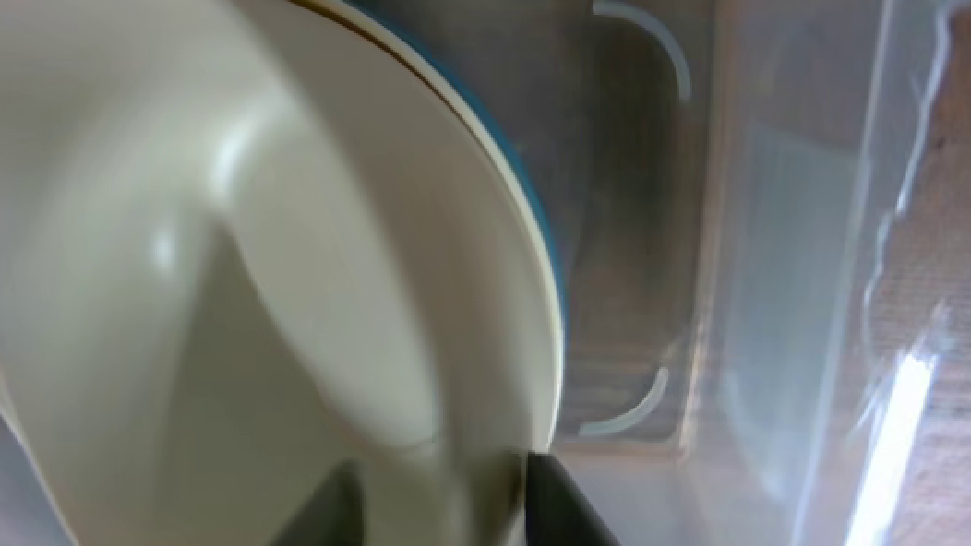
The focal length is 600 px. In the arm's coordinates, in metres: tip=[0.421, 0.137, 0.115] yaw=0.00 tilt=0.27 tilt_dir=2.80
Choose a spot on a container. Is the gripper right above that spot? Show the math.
Container: pixel (709, 113)
Where the gripper would land: (519, 255)
Offset right in the picture ≈ 0.054 m
Offset up in the picture ≈ 0.051 m
Picture right, in the arm's axes = (cos(yaw), sin(yaw)) = (cos(0.00), sin(0.00)) = (1.000, 0.000)
Picture up, in the arm's axes = (-sin(yaw), cos(yaw)) = (0.000, 1.000)
Move = offset right × picture right + offset up × picture up = 0.054 × (1.000, 0.000) + 0.051 × (0.000, 1.000) = (0.054, 0.051) m
Goal = tip + move = (0.421, 0.137) + (0.054, 0.051) = (0.475, 0.188) m
Length of the move = √(0.054² + 0.051²) = 0.074 m
Lined up (within 0.02 m)? 0.074 ≥ 0.02, so no
